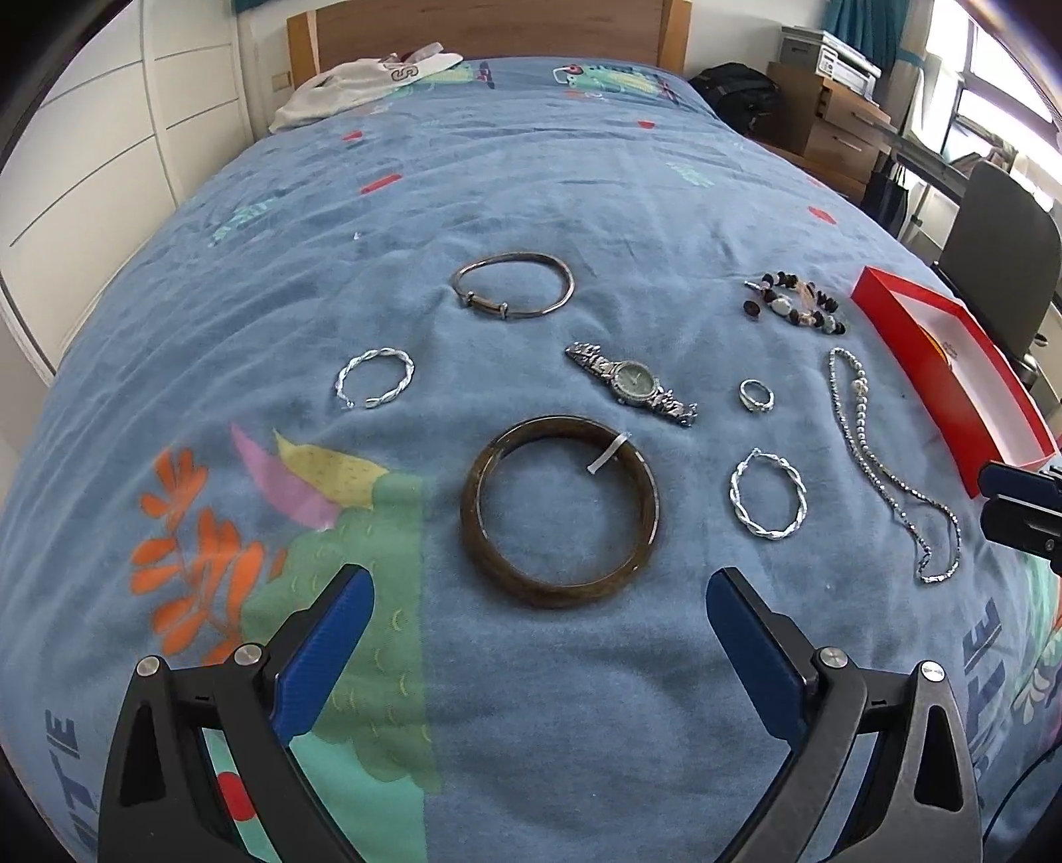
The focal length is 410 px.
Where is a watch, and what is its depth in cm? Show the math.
Pixel: (636, 388)
Edge pixels: (578, 342), (687, 426)
Apparent size = sqrt((687 - 578)^2 + (426 - 342)^2) = 138 px
True size: about 6.7 cm
Depth = focal length * true size / apparent size = 410 * 6.7 / 138 = 19.9 cm
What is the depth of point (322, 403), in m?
0.17
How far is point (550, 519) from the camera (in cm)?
15.3
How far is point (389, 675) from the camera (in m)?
0.12
